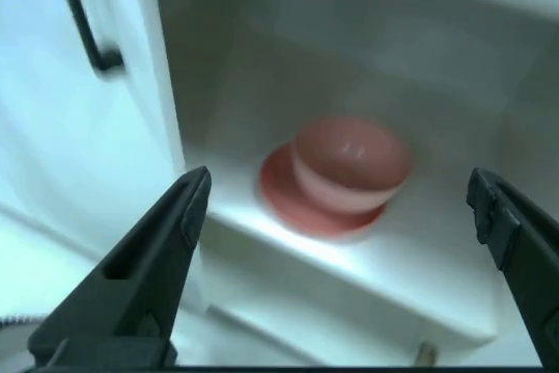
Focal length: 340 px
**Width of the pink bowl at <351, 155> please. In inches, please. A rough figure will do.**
5 in

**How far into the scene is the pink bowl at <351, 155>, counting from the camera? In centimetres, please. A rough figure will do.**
44 cm

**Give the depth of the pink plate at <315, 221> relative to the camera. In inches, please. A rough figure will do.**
15 in

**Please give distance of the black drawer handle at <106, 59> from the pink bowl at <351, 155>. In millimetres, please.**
277 mm

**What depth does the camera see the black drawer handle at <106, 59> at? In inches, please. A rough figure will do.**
10 in

